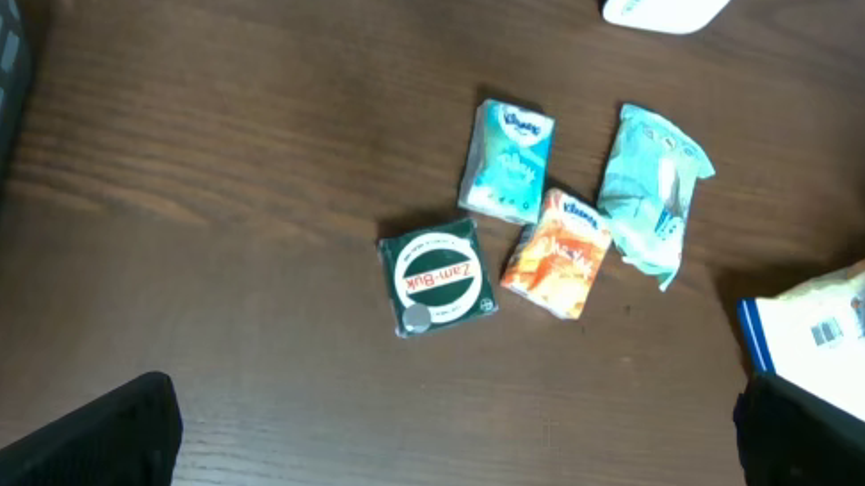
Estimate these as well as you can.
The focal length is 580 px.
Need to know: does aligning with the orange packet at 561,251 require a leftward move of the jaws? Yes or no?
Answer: No
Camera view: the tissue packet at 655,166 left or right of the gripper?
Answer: Right
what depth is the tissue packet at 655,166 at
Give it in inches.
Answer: ~15.7 inches
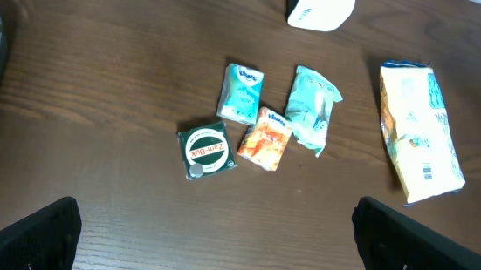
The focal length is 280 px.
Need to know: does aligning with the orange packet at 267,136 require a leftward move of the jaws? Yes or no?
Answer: No
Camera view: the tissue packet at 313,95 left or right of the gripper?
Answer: Right
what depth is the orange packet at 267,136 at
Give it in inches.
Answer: ~14.8 inches
